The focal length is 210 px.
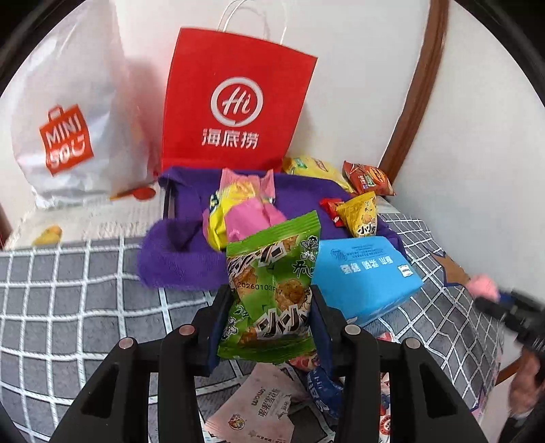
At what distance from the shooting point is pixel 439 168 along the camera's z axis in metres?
0.471

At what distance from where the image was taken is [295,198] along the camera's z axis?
37.4 centimetres

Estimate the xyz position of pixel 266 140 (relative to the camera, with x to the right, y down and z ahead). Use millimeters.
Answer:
(-4, -166, 339)

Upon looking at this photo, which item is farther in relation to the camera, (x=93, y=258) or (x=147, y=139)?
(x=147, y=139)

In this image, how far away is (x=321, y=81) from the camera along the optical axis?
0.384 metres

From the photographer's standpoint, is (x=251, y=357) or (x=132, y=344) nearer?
(x=132, y=344)

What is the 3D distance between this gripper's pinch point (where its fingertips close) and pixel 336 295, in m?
0.054

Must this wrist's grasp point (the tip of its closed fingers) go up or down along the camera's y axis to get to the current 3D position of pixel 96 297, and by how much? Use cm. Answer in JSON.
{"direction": "down", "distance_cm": 2.1}

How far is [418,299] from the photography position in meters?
0.242

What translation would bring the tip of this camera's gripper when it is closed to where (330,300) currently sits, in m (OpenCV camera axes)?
(0.045, 0.012, 0.012)

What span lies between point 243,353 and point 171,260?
0.104m

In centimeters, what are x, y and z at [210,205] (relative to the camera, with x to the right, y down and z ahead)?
(-5.9, -3.2, 20.6)

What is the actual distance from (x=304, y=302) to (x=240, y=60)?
0.328 meters

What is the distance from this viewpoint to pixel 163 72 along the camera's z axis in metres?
0.257

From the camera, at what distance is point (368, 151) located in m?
0.591

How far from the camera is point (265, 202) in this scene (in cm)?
22.5

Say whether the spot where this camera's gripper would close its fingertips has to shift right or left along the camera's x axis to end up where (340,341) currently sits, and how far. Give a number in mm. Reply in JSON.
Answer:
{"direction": "right", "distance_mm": 28}

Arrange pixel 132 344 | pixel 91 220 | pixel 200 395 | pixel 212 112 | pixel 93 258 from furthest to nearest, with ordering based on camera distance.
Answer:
1. pixel 212 112
2. pixel 91 220
3. pixel 93 258
4. pixel 200 395
5. pixel 132 344

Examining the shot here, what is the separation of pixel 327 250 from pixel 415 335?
0.557 ft

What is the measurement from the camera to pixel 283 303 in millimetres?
94

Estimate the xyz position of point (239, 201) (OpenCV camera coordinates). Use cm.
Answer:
(-2.8, -3.3, 19.6)

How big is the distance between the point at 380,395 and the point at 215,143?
1.173 ft

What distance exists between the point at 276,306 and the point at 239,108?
1.013 ft

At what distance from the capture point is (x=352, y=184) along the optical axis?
0.580 meters

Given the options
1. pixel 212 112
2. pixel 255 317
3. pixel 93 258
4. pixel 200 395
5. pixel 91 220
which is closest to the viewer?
pixel 255 317

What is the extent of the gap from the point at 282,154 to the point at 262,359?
0.348 metres

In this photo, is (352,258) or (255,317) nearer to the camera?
(255,317)
